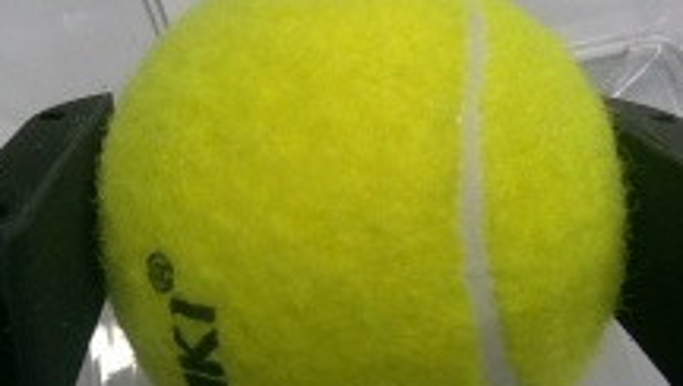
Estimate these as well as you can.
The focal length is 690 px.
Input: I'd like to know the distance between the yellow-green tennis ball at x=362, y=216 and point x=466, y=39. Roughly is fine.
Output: Measured point to point, the yellow-green tennis ball at x=362, y=216 and point x=466, y=39 are 2 cm apart.
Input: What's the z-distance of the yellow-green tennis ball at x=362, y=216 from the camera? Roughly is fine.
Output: The depth at the yellow-green tennis ball at x=362, y=216 is 7 cm.
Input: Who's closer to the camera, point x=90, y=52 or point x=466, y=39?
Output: Of point x=90, y=52 and point x=466, y=39, the shallower in depth is point x=466, y=39.
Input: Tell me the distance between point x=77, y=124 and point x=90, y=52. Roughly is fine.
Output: The vector from point x=77, y=124 to point x=90, y=52 has a length of 9 cm.
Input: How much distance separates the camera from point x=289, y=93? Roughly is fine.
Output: Along the camera's viewing axis, point x=289, y=93 is 7 cm out.
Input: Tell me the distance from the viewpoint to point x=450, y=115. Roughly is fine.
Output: The depth of point x=450, y=115 is 7 cm.
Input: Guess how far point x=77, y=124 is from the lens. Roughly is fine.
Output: Along the camera's viewing axis, point x=77, y=124 is 10 cm out.
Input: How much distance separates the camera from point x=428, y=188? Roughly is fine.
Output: Point x=428, y=188 has a depth from the camera of 7 cm.
